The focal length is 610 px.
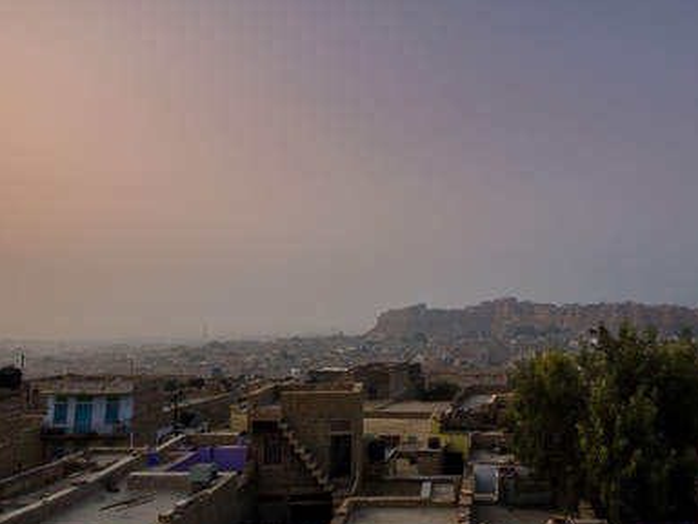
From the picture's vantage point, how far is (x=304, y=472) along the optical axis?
2284cm

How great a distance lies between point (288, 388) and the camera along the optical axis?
27.1m

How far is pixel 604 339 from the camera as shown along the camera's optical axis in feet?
53.3

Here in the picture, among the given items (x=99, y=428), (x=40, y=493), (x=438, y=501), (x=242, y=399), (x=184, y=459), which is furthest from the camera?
(x=242, y=399)

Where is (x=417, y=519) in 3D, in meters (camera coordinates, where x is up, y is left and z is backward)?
(-5.93, -1.66, -14.48)

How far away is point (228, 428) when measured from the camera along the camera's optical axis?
39508 millimetres

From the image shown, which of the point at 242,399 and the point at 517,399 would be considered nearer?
the point at 517,399

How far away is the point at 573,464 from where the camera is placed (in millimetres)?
15291

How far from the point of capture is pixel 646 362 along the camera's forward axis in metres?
15.6

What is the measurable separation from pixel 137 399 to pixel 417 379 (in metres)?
24.8

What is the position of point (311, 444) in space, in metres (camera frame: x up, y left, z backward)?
(-6.53, 1.16, -22.94)

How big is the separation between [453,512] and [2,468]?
52.3ft

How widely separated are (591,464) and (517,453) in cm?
279

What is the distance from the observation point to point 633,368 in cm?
1548

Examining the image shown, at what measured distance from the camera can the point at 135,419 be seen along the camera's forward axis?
34.5 metres

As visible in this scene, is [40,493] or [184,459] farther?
[184,459]

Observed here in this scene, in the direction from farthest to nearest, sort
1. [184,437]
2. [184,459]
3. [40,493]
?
[184,437], [184,459], [40,493]

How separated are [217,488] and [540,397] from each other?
9091 mm

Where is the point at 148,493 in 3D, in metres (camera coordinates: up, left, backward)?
(-6.16, 5.17, -17.94)

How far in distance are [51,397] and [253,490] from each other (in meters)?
16.2

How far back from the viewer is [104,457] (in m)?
23.8

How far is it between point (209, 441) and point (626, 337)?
1798cm

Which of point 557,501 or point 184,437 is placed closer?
point 557,501
